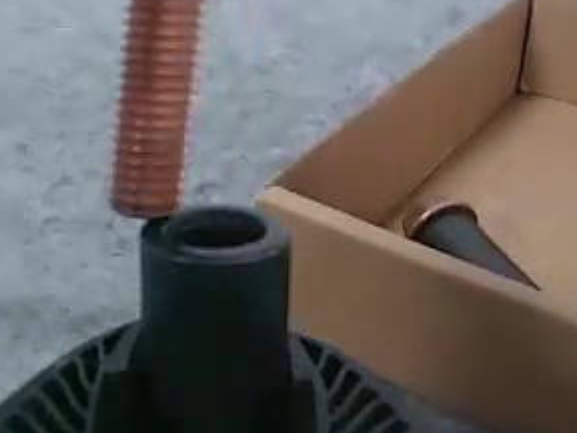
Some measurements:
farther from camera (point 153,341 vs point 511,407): Point 511,407
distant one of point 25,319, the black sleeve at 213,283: Point 25,319
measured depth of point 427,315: 19 cm
